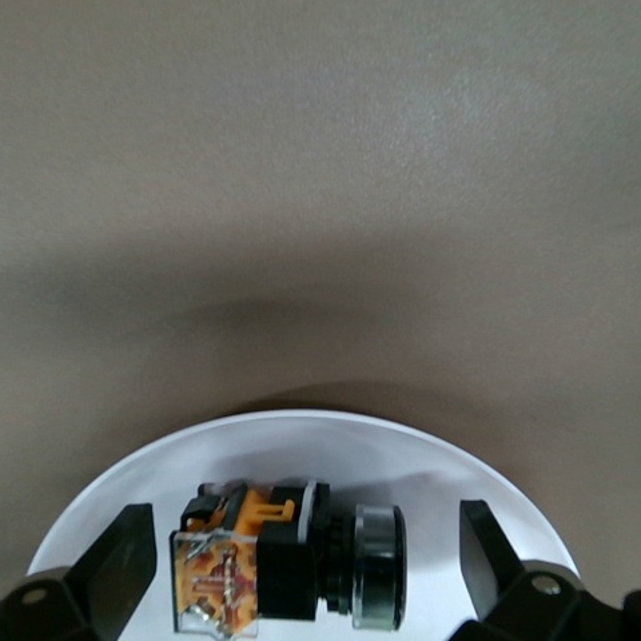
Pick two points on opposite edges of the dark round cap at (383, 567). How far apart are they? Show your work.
Physical size ≈ 1.5 cm
Edge pixels: (353, 567), (404, 568)
Size in the image = √((404 − 353)² + (568 − 567)²) = 51 px
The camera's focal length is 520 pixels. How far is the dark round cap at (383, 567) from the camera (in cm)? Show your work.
Depth = focal length × physical size / size in the image = 520 × 1.5 / 51 = 15.3 cm
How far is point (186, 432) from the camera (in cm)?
15.3
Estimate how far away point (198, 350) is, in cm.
16.1
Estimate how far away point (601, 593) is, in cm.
18.3
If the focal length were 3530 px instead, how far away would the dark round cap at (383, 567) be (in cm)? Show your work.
Depth = focal length × physical size / size in the image = 3530 × 1.5 / 51 = 103.8 cm
